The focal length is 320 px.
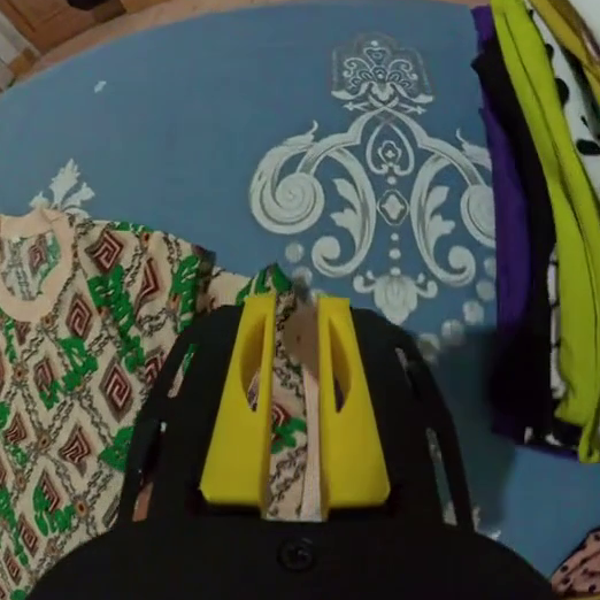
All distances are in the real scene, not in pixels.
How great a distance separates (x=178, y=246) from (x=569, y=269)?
1.074 feet

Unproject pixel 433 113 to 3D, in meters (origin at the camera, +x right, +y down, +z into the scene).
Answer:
(0.148, -0.208, 0.308)

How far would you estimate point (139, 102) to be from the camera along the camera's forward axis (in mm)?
390

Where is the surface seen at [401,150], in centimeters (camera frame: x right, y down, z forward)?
(10.4, -15.5, 30.4)

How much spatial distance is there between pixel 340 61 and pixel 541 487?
20.20 inches

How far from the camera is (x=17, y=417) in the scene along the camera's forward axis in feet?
1.028

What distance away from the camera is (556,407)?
5.67 inches

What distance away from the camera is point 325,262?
290mm

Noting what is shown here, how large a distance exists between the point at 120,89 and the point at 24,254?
11.70 inches

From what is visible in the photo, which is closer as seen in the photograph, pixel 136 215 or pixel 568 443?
pixel 568 443

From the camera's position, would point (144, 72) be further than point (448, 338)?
Yes

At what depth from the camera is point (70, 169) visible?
0.390m

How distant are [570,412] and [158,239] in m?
0.376

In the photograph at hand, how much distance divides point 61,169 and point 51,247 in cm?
13.9

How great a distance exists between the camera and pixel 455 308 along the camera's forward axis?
0.857 ft

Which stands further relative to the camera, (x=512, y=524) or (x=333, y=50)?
(x=333, y=50)

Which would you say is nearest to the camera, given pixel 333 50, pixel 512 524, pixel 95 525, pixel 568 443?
pixel 568 443

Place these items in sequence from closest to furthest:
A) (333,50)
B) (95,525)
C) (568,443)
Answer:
1. (568,443)
2. (95,525)
3. (333,50)

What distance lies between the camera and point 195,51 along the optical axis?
0.396 metres

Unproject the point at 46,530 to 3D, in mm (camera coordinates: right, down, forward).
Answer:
(-325, 291, 269)

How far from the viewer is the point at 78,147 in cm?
39.8

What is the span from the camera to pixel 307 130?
327 millimetres

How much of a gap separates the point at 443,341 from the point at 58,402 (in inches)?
16.43
